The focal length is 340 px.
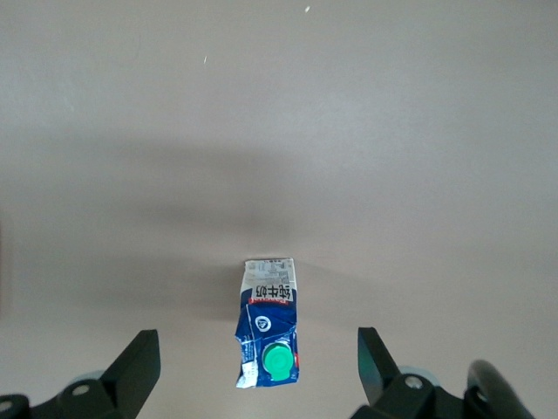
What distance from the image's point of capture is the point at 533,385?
59.0 cm

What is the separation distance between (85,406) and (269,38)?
48.1cm

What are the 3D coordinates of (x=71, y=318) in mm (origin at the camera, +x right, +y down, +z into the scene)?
(-344, 176, 550)

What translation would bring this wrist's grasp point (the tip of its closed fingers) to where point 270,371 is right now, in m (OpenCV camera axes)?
(0.000, 0.106, 0.183)

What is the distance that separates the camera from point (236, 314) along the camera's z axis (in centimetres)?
55.4

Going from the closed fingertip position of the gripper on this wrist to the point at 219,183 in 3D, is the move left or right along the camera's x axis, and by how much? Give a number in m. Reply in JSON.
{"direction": "left", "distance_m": 0.082}

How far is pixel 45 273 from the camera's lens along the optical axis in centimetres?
53.4

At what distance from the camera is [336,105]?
490 mm

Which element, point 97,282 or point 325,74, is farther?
point 97,282

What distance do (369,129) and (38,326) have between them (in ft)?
2.026

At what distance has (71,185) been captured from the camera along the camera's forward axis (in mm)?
507

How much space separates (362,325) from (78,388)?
1.705 ft

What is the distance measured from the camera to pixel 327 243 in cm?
53.2

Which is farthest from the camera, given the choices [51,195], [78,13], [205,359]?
[205,359]

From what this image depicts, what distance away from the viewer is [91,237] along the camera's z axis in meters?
0.523

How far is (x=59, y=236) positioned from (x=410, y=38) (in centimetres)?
60.2

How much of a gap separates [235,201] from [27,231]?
32.9 centimetres

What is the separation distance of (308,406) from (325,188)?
388mm

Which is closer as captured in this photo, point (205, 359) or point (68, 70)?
point (68, 70)

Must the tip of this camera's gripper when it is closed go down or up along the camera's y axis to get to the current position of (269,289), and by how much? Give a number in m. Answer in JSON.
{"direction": "down", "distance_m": 0.039}

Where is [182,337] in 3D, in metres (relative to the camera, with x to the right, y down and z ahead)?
(-0.164, 0.211, 0.560)

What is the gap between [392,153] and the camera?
50.5cm

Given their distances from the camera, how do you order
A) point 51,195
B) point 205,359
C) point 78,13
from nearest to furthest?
1. point 78,13
2. point 51,195
3. point 205,359

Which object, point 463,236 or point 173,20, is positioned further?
point 463,236

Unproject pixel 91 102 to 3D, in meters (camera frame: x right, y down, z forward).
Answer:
(-0.273, -0.157, 0.484)

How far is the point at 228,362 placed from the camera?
22.51 inches

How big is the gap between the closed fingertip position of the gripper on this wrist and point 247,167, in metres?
0.367
